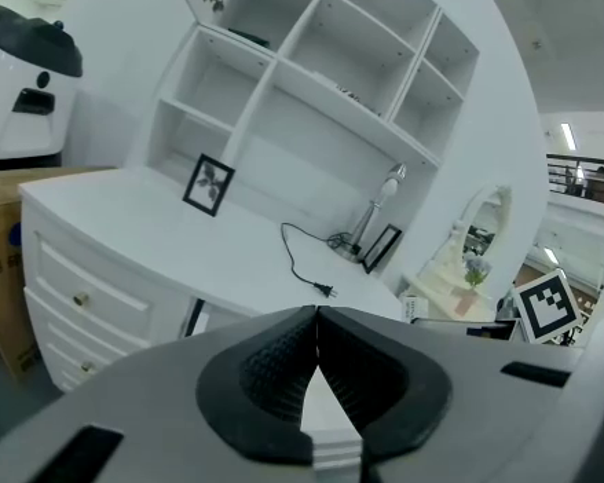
the point at x=476, y=176 observed depth: 38 inches
real distance the point at x=476, y=176 to the point at x=379, y=57: 35 inches
Distance (the point at x=315, y=40, the point at x=363, y=191): 27 inches
